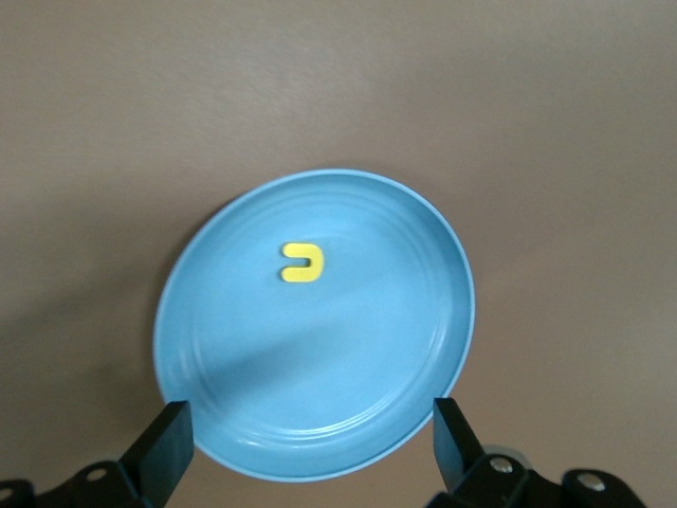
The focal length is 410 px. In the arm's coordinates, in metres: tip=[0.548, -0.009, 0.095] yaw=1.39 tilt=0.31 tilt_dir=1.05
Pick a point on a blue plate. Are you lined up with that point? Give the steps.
Blue plate: at (309, 367)
Going straight down, the gripper lands at: (276, 321)
Offset right in the picture ≈ 0.020 m
Offset up in the picture ≈ -0.035 m
Picture right, in the arm's axes = (cos(yaw), sin(yaw)) = (cos(1.39), sin(1.39)) = (0.180, 0.984)
Picture up, in the arm's axes = (-sin(yaw), cos(yaw)) = (-0.984, 0.180)
Move = offset right · picture right + offset up · picture up = 0.020 · (0.180, 0.984) + (-0.035) · (-0.984, 0.180) = (0.038, 0.013) m
Target = tip + move = (0.548, -0.009) + (0.038, 0.013) = (0.586, 0.004) m
Distance to move = √(0.038² + 0.013²) = 0.040 m
Lined up (within 0.02 m)? 0.040 ≥ 0.02, so no
